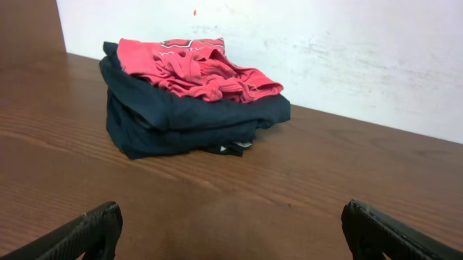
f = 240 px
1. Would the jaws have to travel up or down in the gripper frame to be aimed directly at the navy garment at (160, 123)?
Down
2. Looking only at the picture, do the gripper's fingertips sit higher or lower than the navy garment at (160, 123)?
Lower
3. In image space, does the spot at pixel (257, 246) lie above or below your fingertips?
Below
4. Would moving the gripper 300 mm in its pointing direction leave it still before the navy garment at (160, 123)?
Nope
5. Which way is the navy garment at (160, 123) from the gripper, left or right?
Left
